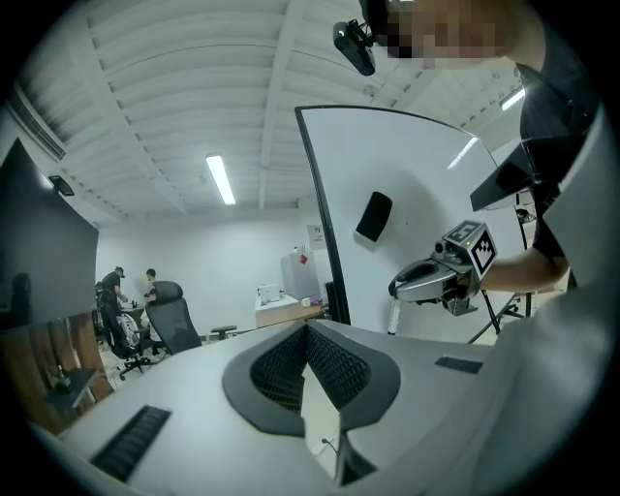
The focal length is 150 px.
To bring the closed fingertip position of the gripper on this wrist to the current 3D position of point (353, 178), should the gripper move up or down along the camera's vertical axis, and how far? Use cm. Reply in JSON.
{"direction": "up", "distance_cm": 22.3}

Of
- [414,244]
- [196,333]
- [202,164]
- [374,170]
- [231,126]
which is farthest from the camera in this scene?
[202,164]

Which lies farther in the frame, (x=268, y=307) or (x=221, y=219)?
(x=221, y=219)

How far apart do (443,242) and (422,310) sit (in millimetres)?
182

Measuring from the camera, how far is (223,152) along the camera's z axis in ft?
5.69

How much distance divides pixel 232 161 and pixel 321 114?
83.94 inches

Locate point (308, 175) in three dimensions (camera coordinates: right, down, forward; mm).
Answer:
(37, -1358, 2724)

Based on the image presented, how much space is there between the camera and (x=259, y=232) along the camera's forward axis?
10.400 feet

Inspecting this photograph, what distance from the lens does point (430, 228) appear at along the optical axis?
327 millimetres

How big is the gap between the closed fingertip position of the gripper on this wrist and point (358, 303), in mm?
223

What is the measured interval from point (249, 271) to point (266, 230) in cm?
99.5

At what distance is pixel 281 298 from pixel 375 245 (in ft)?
7.27

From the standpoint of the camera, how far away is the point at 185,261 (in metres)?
2.60

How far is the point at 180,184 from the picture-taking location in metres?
2.06

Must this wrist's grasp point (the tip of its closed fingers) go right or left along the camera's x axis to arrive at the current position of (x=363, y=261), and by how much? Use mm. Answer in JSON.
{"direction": "right", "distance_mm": 118}

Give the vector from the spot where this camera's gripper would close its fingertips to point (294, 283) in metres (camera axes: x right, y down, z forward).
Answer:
(-0.214, 0.629, 2.415)

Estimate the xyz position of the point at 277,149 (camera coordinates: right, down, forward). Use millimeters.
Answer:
(-434, -1421, 1943)

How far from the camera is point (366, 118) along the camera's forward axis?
400 millimetres

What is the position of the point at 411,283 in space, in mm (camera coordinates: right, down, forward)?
(165, 61, 198)

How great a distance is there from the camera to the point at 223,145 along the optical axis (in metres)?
1.62

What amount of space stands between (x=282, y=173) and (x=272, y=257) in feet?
5.64

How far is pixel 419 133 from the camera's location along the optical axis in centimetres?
40.1

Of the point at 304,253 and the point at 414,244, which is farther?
the point at 304,253

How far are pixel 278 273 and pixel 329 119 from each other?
2.97 m

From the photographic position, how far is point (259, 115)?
133.2 cm

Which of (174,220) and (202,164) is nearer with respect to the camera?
(202,164)

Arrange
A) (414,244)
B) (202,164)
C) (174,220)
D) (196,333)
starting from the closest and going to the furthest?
(414,244) < (196,333) < (202,164) < (174,220)
